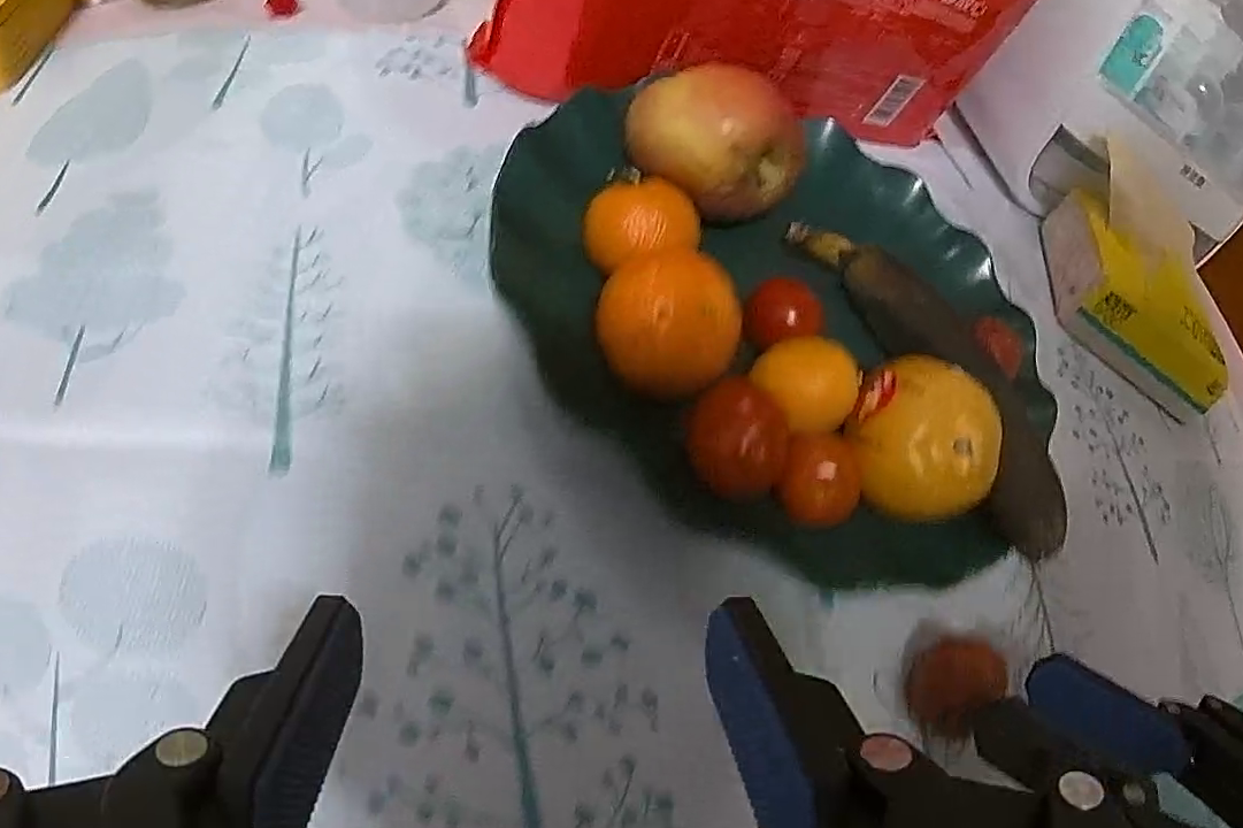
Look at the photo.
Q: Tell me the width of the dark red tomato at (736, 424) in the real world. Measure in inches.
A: 1.3 inches
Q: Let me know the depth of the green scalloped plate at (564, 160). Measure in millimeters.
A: 261 millimeters
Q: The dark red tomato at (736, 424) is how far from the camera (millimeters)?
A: 192 millimeters
